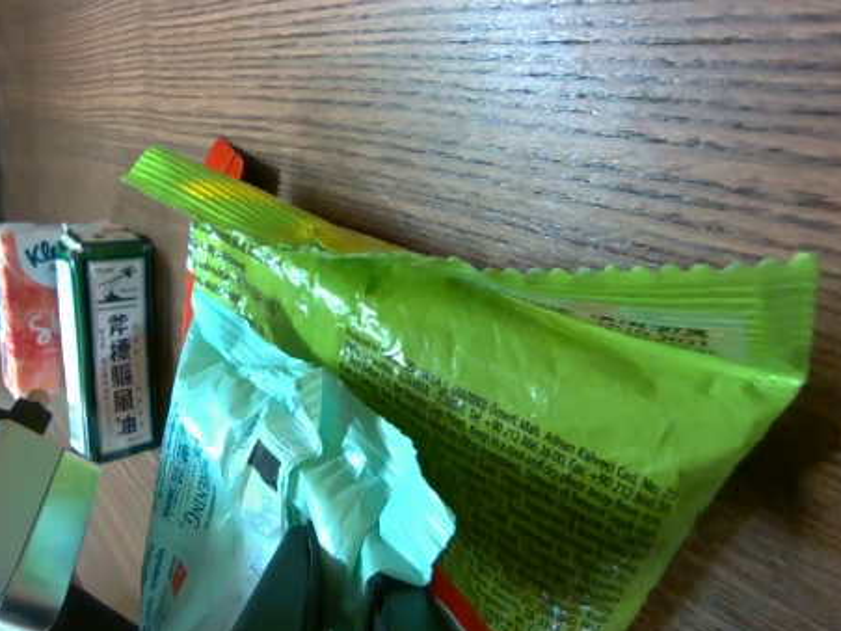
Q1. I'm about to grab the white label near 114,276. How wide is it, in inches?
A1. The white label near 114,276 is roughly 0.9 in across.

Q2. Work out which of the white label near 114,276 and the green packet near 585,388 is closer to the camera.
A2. Of the white label near 114,276 and the green packet near 585,388, nearest the camera position is the green packet.

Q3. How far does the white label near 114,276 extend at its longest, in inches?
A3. The span of the white label near 114,276 along its longest direction is 3.2 in.

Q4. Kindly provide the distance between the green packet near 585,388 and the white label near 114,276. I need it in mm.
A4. From the green packet near 585,388 to the white label near 114,276 it is 202 mm.

